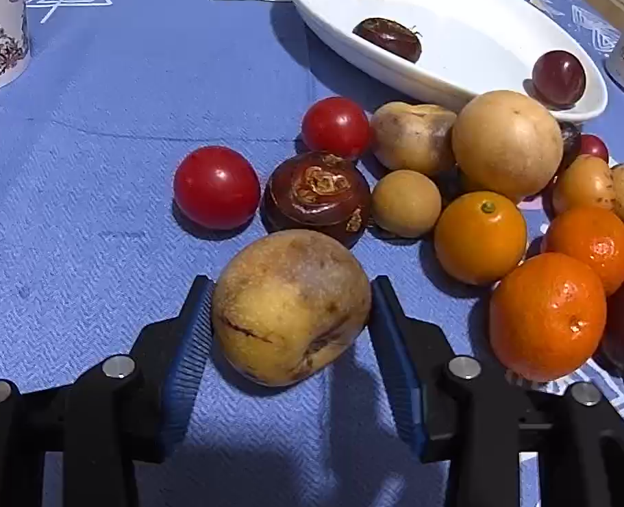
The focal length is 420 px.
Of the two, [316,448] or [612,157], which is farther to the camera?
[612,157]

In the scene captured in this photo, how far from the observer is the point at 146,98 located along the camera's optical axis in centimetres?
19.5

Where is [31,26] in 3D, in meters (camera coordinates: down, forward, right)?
(-0.153, 0.218, -0.201)

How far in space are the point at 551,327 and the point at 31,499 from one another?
14.7 cm

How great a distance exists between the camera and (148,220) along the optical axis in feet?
0.518

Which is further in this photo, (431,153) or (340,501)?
(431,153)

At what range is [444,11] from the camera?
310 millimetres

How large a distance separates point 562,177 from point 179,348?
7.67 inches

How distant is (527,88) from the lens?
0.259 m

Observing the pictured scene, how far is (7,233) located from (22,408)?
104 mm

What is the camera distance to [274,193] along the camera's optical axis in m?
0.157

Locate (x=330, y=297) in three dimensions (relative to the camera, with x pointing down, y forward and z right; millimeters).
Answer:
(11, 106, 5)

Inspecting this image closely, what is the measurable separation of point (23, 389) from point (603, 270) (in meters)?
0.220

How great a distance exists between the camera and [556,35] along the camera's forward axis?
0.291 metres

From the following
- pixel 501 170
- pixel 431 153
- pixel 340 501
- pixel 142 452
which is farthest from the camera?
pixel 431 153

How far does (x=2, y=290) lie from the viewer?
0.414 ft

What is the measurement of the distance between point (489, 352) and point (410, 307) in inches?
1.49

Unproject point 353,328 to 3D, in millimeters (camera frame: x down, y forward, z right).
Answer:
(21, 115, 11)

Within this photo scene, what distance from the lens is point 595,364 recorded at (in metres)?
0.156

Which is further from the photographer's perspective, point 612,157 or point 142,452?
point 612,157

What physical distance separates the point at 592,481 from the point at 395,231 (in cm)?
12.7

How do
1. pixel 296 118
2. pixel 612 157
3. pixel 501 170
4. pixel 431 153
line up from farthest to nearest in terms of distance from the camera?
1. pixel 612 157
2. pixel 296 118
3. pixel 431 153
4. pixel 501 170

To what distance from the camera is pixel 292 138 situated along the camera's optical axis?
197 millimetres
